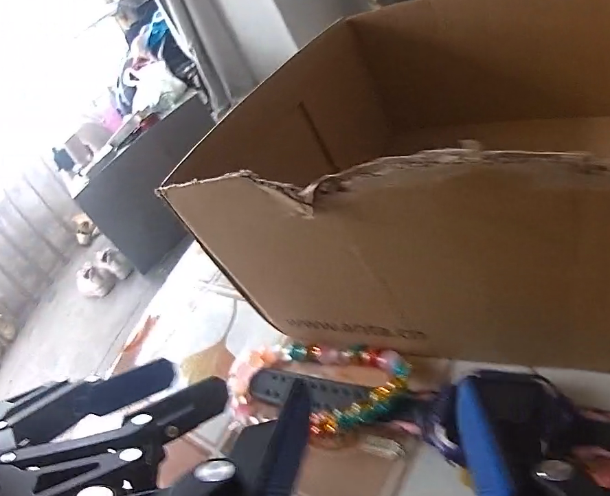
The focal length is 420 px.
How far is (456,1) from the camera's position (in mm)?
253

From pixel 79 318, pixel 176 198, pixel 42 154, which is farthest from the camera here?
pixel 42 154

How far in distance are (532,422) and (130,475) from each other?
5.20 inches

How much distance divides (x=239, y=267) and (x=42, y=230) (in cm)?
243.2

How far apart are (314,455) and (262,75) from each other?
179.0 centimetres

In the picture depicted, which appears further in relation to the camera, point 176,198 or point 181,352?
point 181,352

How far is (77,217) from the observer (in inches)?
88.28

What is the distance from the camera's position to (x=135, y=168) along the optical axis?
135.7cm

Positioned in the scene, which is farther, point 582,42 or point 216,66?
point 216,66

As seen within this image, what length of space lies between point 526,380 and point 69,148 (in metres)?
1.726

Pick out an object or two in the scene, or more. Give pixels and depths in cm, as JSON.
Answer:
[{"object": "watch", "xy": [561, 420], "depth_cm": 11.8}, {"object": "box", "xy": [583, 263], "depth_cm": 10.2}]

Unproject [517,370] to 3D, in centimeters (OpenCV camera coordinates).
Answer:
(8.7, 5.0, 15.3)

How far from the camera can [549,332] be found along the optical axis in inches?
5.14

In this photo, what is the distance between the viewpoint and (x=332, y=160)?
0.978 ft

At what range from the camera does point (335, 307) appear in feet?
0.585

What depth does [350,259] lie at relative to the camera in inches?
5.81

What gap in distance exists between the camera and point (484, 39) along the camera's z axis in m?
0.261

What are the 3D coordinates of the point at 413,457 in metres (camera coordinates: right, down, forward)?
(0.041, 0.084, 0.150)
